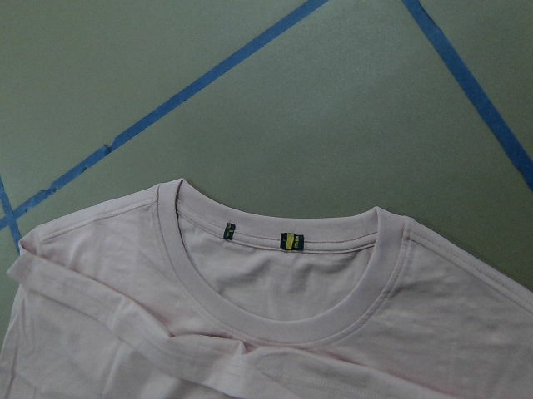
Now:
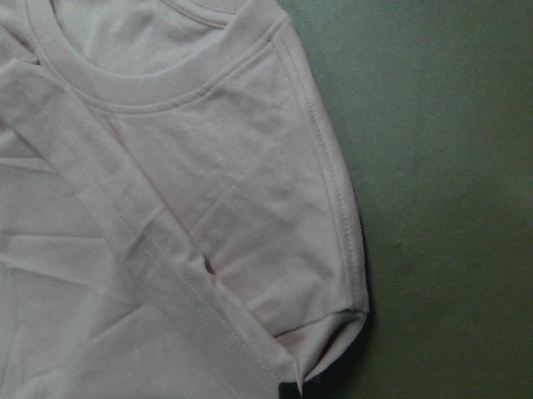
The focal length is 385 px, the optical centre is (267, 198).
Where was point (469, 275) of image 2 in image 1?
out of view
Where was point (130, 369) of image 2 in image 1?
out of view
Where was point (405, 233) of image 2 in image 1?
out of view
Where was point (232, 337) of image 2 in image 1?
out of view
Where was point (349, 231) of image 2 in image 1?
out of view
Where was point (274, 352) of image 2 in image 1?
out of view
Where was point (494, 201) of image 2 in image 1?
out of view
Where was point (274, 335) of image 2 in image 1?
out of view
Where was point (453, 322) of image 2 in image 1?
out of view
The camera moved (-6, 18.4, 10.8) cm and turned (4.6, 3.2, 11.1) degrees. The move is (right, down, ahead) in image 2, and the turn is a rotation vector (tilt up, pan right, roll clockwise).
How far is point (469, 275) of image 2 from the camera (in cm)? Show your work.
In image 1: out of view, so can't triangulate
Depth by eye ≈ 15.1 cm
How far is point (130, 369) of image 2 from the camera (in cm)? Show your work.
In image 1: out of view, so can't triangulate
Depth by eye ≈ 18.6 cm
